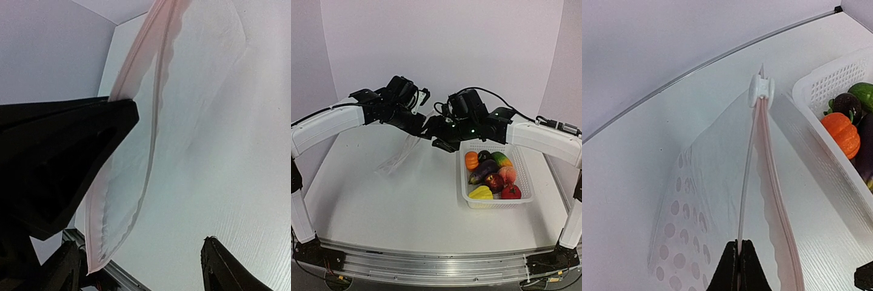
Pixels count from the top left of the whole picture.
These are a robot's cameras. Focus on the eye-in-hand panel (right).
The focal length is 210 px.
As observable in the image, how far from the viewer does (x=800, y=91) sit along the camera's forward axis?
1.027 feet

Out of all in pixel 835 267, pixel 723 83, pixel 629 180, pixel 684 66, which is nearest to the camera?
pixel 835 267

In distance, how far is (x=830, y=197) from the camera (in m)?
0.329

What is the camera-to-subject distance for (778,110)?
40.8 centimetres

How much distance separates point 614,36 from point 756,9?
336 millimetres

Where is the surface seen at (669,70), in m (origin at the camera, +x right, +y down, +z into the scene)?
(-0.143, -0.182, 0.473)

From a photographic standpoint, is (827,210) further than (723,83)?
No

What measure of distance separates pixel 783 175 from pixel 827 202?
0.094 meters

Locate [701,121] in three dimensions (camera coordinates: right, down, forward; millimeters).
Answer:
(-52, -49, 424)

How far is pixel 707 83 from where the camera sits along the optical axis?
461mm

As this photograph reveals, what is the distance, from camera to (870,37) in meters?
0.461

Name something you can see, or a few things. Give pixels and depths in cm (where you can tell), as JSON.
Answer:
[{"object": "zipper", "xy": [746, 177]}, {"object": "zip-top bag", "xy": [681, 210], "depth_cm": 36.0}, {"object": "white slider", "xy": [761, 91]}, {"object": "white perforated basket", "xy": [837, 177], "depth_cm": 33.6}]

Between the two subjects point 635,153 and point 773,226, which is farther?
point 635,153

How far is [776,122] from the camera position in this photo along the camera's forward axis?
398 millimetres

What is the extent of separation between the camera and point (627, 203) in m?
0.380

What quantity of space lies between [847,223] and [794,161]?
0.151m

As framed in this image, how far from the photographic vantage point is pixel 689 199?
366 mm

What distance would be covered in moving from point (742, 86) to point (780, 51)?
14.5cm
